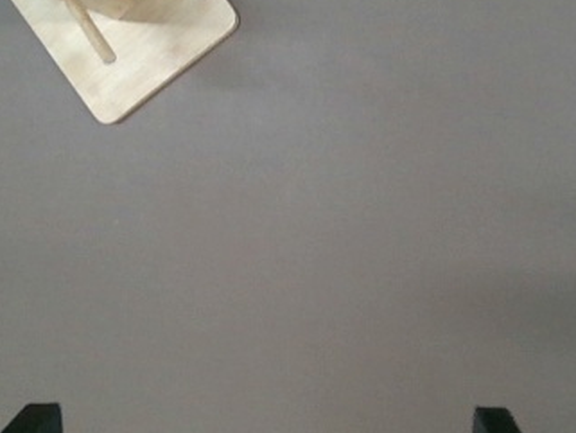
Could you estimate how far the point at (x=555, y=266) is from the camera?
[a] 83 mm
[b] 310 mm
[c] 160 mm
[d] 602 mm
[d] 602 mm
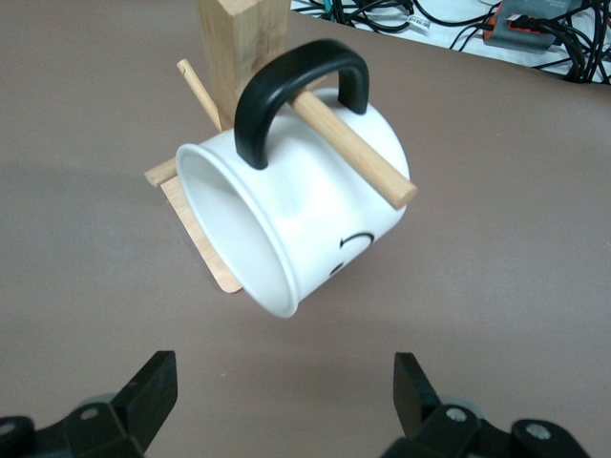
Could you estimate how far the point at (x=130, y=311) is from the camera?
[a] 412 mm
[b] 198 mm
[a] 412 mm
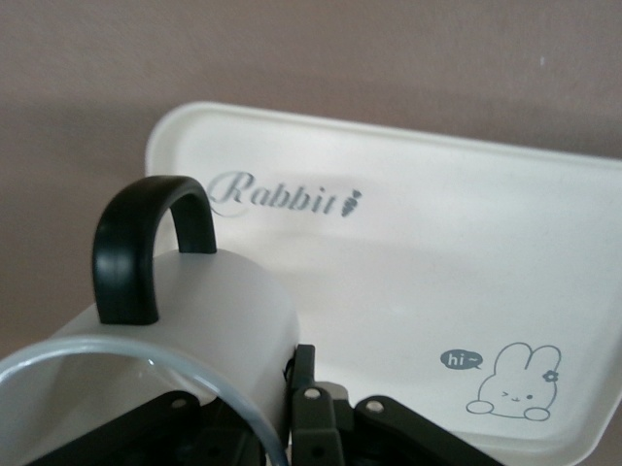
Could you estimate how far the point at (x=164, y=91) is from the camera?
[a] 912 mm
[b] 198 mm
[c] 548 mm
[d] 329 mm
[b] 198 mm
